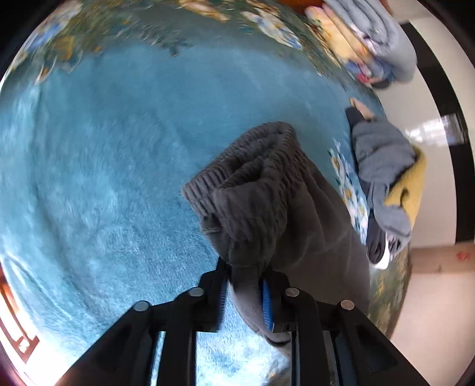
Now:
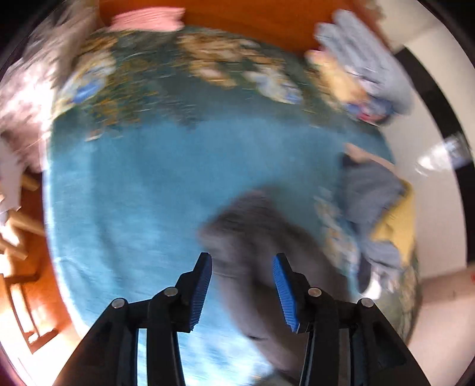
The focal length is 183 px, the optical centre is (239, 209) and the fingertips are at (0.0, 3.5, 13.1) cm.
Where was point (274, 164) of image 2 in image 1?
[278, 102]
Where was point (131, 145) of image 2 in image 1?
[89, 76]
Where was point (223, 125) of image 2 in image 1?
[216, 53]
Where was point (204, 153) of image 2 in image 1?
[190, 80]
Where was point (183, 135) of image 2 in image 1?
[161, 59]
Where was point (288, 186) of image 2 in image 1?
[298, 129]
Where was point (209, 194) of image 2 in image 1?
[198, 132]
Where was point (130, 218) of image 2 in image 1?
[77, 177]
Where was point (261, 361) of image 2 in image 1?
[276, 357]
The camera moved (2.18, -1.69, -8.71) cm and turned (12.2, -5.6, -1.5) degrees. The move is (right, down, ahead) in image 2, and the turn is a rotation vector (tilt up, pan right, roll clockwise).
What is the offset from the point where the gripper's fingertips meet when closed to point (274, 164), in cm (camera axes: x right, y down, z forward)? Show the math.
In image 1: (278, 102)
Lens distortion: too large to triangulate
Estimated depth ≈ 33.7 cm
Right of the camera ≈ 6.6 cm
Down from the camera ≈ -8.5 cm
Offset = (right, down, depth) − fingertips = (6.6, -8.5, 33.7) − (0.0, 3.5, 13.1) = (6.6, -12.0, 20.6) cm
Between the fingers? no
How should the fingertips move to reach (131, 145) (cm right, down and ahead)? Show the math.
In image 1: (89, 76)
Lens distortion: too large to triangulate
Estimated depth ≈ 21.8 cm
Right of the camera ≈ -15.5 cm
Down from the camera ≈ -9.2 cm
Offset = (right, down, depth) − fingertips = (-15.5, -9.2, 21.8) − (0.0, 3.5, 13.1) = (-15.5, -12.7, 8.7) cm
Between the fingers? no
